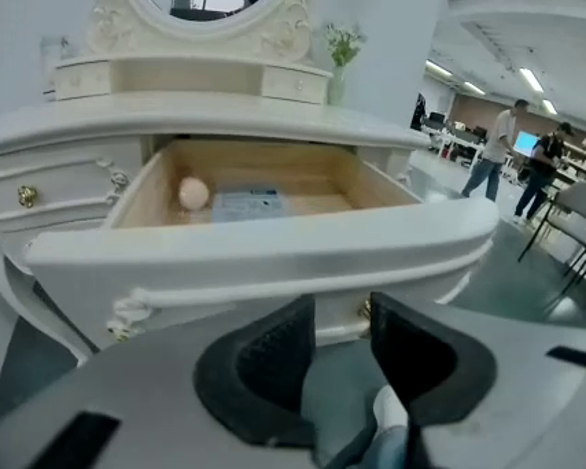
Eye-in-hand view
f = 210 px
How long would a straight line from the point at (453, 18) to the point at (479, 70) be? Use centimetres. Approximately 208.1 cm.
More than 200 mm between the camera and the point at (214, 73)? Yep.
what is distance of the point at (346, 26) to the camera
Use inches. Approximately 14.1 in.
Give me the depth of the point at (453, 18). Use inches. Approximately 50.9 in.
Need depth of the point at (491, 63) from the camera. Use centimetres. Approximately 195.6 cm.
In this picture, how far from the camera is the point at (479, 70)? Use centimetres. Approximately 231.9 cm.
